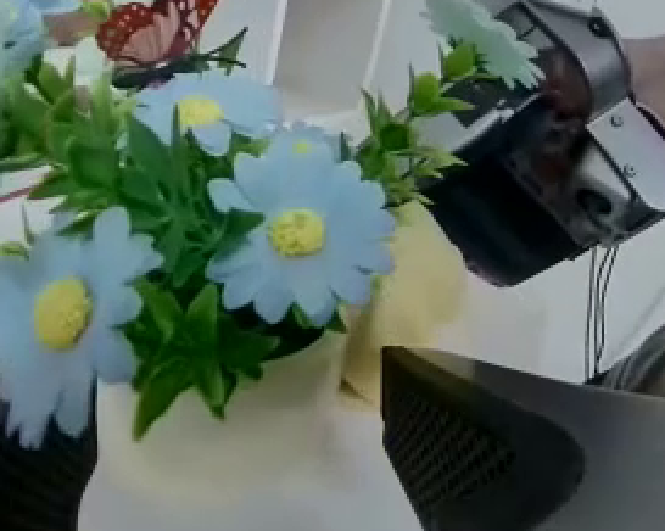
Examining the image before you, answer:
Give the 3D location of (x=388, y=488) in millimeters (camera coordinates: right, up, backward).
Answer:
(30, -107, -176)

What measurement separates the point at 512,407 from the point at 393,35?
3.244ft

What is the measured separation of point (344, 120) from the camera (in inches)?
23.72

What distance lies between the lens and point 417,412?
0.278 ft

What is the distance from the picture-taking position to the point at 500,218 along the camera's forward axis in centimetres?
19.1

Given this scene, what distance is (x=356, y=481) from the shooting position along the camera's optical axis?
172 mm

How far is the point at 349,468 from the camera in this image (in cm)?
17.6

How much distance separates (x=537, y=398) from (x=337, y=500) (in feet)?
0.432

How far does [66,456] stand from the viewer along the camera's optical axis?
0.209 feet

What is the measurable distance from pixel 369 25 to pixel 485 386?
649mm

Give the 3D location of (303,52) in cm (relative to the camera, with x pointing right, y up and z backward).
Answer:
(-4.3, 41.1, -63.6)

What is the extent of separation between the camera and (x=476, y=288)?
0.321 metres

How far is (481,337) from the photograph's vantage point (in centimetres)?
27.7

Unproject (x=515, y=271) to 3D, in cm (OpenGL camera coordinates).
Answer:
(9.5, -0.6, -19.3)

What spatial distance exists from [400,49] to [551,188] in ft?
2.754

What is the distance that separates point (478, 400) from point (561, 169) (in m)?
0.152

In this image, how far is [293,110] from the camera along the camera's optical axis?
562 mm
